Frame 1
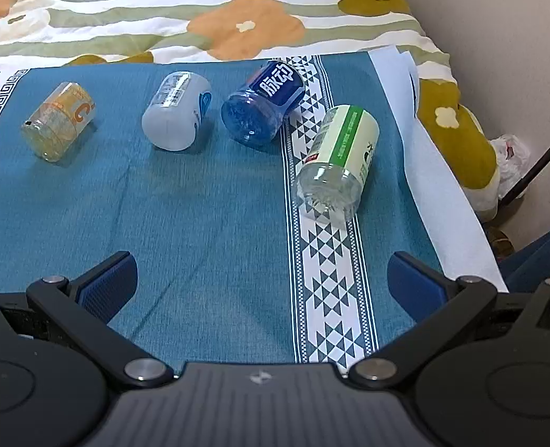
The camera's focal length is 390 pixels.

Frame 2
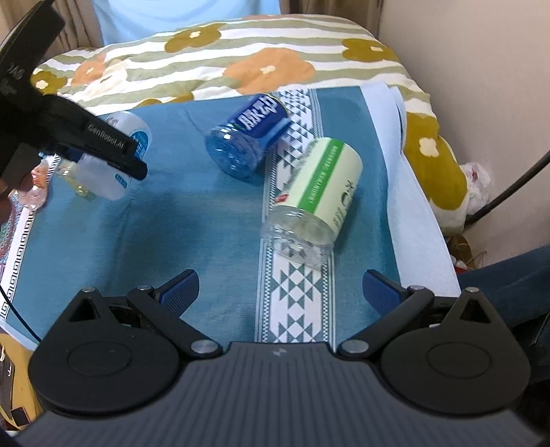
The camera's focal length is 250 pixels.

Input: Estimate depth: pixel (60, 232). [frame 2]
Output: 10.6 inches
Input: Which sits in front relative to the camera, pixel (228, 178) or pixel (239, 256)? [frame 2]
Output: Pixel (239, 256)
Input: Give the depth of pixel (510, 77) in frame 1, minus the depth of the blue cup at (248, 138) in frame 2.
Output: 20.5 inches
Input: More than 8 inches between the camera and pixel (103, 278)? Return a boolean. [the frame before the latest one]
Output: False
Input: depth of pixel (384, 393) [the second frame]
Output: 1.5 inches
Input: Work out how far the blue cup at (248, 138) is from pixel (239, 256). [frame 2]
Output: 4.6 inches
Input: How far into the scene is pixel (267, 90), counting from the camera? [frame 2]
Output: 26.6 inches
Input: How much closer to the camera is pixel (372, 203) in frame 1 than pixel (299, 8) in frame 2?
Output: 27.0 inches
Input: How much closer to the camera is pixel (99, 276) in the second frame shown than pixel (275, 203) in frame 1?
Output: 6.1 inches
